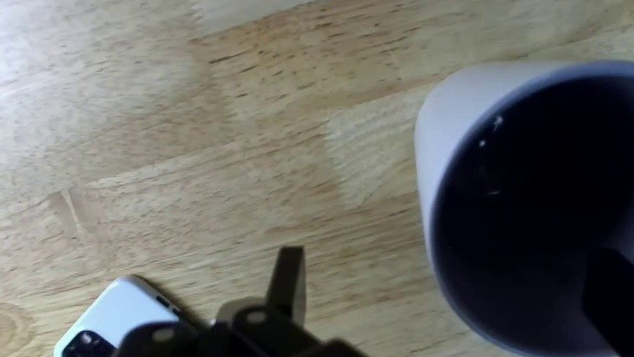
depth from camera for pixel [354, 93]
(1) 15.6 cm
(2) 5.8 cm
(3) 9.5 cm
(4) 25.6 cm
4
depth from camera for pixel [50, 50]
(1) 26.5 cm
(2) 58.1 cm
1
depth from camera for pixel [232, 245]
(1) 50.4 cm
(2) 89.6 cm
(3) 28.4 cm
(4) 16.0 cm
3
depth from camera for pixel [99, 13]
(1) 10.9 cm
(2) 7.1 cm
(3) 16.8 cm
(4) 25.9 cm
4
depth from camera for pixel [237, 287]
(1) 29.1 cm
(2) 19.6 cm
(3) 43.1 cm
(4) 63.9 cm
1
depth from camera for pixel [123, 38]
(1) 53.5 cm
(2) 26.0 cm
2
